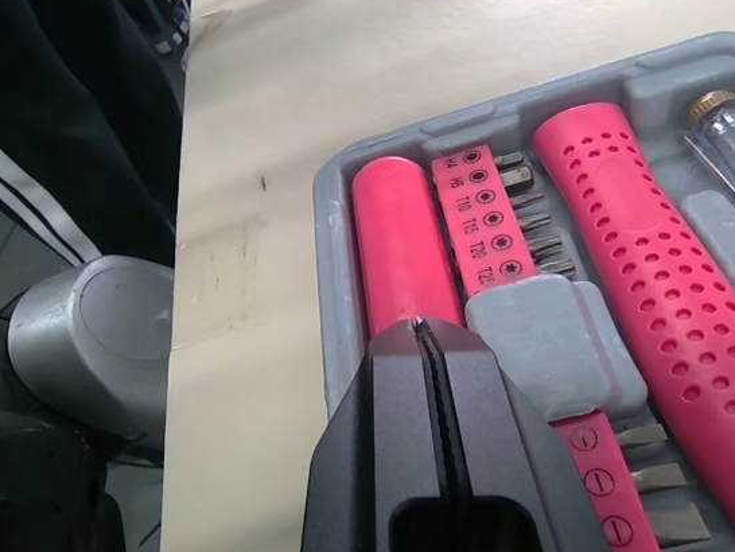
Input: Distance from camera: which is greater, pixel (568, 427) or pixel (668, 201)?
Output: pixel (668, 201)
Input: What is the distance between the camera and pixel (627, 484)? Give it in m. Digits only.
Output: 0.086
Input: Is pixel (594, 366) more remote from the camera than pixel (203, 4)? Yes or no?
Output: No.
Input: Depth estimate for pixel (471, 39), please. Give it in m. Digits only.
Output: 0.202
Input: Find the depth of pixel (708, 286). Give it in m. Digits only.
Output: 0.100
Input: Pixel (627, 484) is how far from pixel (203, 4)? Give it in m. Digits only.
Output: 0.307
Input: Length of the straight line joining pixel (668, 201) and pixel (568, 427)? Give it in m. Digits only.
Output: 0.056
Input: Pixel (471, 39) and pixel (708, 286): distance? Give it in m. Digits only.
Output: 0.139
